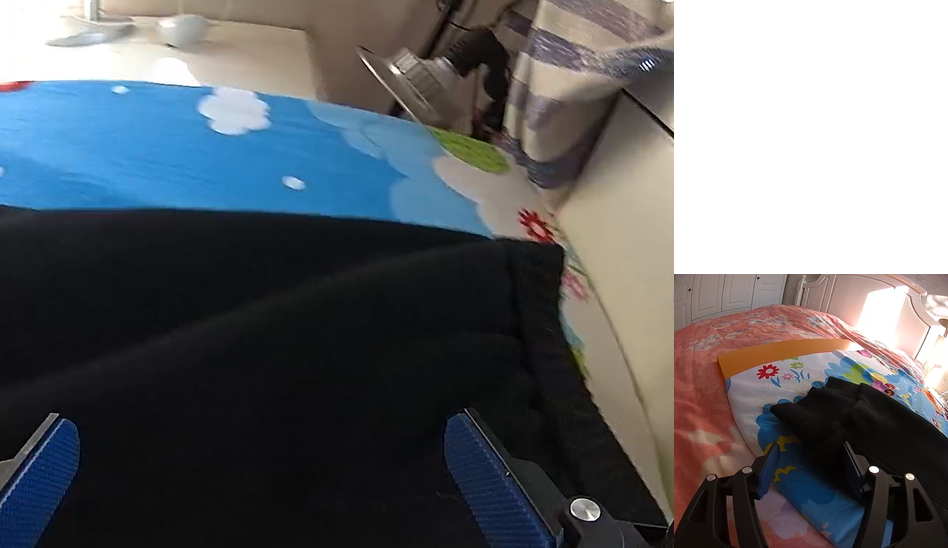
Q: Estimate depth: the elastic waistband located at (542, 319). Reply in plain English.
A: Its depth is about 19.0 centimetres.
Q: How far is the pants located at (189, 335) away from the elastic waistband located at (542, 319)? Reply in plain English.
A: Around 15.4 centimetres.
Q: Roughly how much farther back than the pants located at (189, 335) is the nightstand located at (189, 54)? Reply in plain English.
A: That's about 34.3 centimetres.
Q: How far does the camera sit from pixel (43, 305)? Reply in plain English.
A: Its depth is about 14.5 centimetres.
